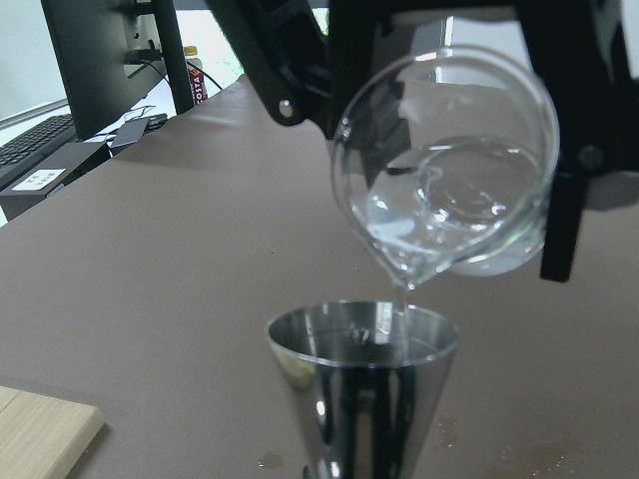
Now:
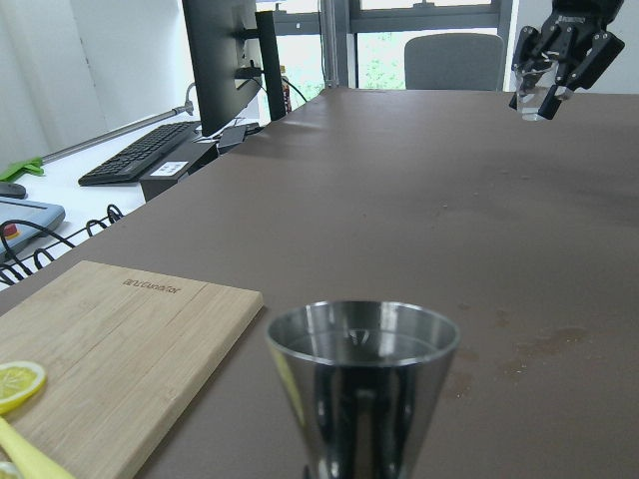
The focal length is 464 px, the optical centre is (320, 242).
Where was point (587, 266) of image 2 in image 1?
[559, 332]
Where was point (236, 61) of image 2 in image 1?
[124, 42]
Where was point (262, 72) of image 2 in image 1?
[161, 56]
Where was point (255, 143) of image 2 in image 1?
[149, 145]
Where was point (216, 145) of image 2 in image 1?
[107, 144]
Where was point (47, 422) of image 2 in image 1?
out of view
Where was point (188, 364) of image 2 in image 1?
out of view
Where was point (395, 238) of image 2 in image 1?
[313, 290]
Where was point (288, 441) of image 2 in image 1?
out of view
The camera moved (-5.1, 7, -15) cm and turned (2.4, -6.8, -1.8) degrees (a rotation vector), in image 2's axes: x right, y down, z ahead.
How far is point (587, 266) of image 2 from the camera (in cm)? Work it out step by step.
Match in image 1: (559, 332)
Lens distortion: small
Without the rotation = (559, 332) rotated by (-2.4, 6.8, 1.8) degrees = (633, 369)
Shift in y = 369 - 266 = 103 px
Pixels from centre = 369 - 242 = 127 px
Depth = (focal length * move down - pixels from centre * move ahead) / shift = (464 * 7 - 127 * (-15)) / 103 = (3248 - (-1905)) / 103 = 5153 / 103 = 50.0 cm
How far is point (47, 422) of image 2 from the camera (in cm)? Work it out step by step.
Match in image 1: out of view, so can't triangulate
Depth by eye ~ 34.3 cm
